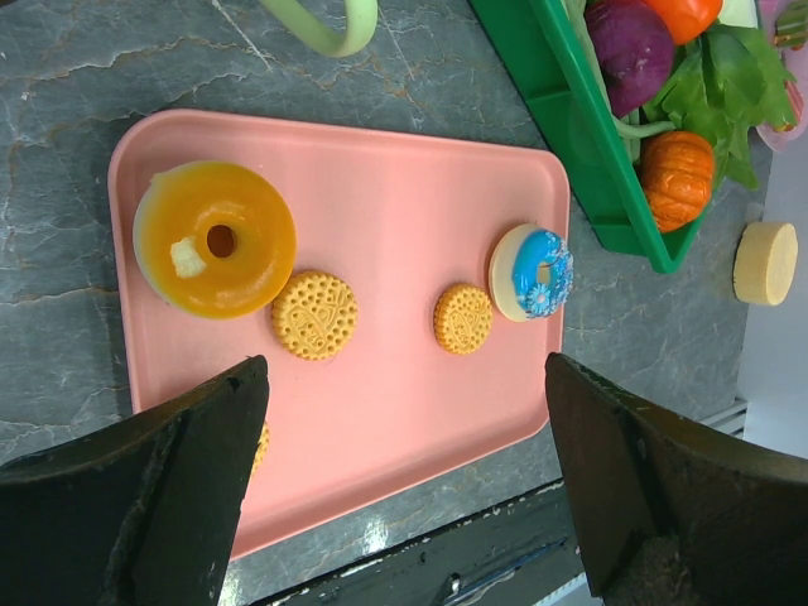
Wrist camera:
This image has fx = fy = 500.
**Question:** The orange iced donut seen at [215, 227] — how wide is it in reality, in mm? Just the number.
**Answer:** 65

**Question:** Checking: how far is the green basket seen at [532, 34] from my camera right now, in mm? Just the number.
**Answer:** 296

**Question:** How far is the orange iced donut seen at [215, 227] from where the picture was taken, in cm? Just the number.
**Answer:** 21.2

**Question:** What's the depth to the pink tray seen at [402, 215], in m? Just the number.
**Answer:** 0.299

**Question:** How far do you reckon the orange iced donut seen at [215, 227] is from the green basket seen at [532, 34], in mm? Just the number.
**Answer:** 220

